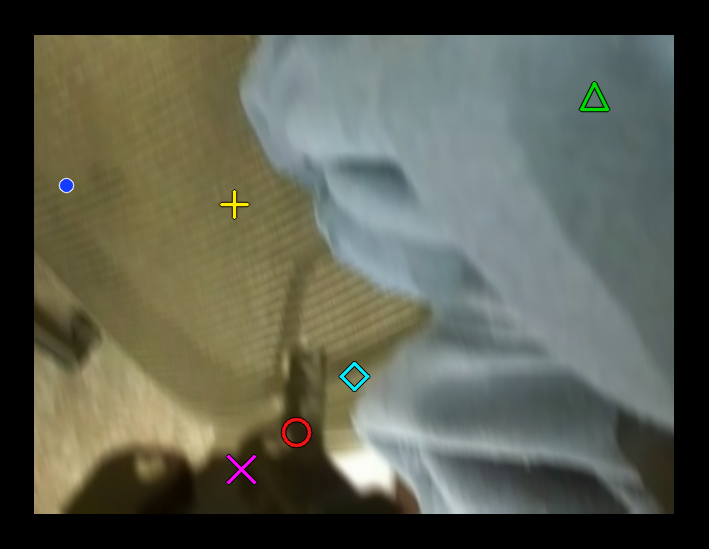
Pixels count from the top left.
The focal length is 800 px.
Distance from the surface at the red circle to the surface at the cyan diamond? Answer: Best guess: 59.9cm.
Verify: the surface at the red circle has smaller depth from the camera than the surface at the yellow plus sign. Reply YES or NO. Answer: YES
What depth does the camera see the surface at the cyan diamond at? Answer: It's about 71.9cm away.
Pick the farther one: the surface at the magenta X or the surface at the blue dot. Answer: It would be the surface at the blue dot.
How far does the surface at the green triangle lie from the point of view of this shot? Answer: It's 10.4cm away.
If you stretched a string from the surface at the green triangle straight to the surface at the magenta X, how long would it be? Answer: roughly 7.4cm
